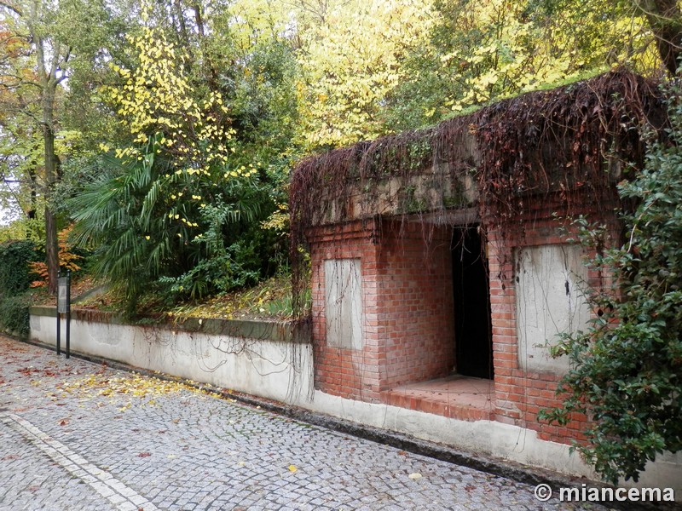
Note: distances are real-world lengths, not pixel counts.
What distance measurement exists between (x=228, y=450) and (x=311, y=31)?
1005cm

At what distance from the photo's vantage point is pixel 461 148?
529 centimetres

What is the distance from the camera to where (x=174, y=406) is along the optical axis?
7.93 metres

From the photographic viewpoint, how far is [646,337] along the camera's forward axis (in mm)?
3242

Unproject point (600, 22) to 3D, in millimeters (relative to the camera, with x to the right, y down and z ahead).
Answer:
(3775, -3391, 7770)

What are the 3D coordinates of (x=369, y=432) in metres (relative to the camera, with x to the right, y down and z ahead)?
(0.33, 2.03, 6.12)

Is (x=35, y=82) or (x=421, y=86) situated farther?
(x=35, y=82)

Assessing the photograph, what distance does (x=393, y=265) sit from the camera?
640cm

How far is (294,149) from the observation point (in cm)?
1093

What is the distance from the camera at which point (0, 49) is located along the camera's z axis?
19047 millimetres

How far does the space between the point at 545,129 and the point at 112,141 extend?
996 cm

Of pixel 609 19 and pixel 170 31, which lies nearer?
pixel 609 19

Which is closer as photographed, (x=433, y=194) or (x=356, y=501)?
(x=356, y=501)

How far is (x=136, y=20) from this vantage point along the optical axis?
11383 millimetres

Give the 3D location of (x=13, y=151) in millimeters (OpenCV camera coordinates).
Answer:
(-12107, -3857, 19734)

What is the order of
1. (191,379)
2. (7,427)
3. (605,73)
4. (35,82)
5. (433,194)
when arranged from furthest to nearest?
1. (35,82)
2. (191,379)
3. (7,427)
4. (433,194)
5. (605,73)

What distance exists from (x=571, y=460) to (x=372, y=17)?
9517 millimetres

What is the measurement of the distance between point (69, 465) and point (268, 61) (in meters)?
8.70

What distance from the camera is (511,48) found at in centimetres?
855

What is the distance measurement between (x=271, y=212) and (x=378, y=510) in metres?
7.44

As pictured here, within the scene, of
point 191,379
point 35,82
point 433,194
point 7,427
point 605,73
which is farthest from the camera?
point 35,82

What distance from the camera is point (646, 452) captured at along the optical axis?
331 centimetres

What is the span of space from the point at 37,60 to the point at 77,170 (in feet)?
21.6
